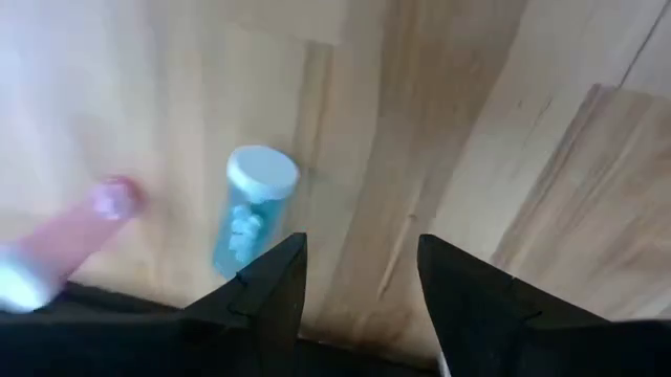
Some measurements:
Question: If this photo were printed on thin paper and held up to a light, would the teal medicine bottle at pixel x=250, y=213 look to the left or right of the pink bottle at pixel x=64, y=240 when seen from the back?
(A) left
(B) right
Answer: A

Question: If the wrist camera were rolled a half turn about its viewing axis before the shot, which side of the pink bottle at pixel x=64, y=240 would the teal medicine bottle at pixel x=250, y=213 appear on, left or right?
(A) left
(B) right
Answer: A

